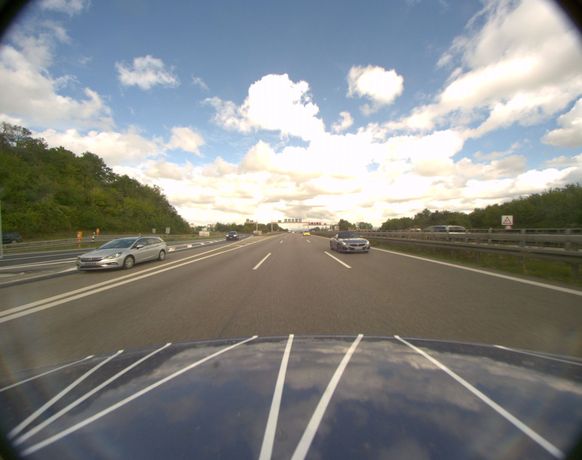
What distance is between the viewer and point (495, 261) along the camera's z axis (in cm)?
848

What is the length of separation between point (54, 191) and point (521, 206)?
128 meters

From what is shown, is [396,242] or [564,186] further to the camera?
[564,186]

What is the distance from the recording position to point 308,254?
44.2 feet

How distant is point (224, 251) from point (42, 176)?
52.9 m

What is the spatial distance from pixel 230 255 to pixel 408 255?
11.5 meters

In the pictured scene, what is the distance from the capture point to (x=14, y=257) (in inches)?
604

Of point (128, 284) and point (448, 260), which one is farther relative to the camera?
point (448, 260)

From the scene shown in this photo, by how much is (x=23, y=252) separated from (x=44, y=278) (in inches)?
707

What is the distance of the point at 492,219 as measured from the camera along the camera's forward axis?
3140 inches

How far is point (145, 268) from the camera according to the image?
1018 centimetres

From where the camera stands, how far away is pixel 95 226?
144 ft

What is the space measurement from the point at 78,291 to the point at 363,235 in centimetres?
2312

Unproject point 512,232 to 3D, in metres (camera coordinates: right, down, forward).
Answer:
(9.51, 0.02, 8.80)

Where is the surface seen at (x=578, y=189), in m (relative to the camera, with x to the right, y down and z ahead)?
(82.12, -12.24, 58.55)

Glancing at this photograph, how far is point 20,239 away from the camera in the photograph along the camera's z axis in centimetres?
2149

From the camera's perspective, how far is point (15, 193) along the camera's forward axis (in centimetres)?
3265

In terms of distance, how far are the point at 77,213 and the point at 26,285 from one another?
48.6 metres

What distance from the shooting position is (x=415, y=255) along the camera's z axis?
11721 mm

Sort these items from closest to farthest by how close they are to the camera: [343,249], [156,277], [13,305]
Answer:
[13,305], [156,277], [343,249]

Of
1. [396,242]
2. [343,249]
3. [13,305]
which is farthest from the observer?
[343,249]

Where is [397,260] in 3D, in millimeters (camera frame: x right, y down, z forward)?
(5307, 1394, 10253)

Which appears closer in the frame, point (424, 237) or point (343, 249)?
point (424, 237)
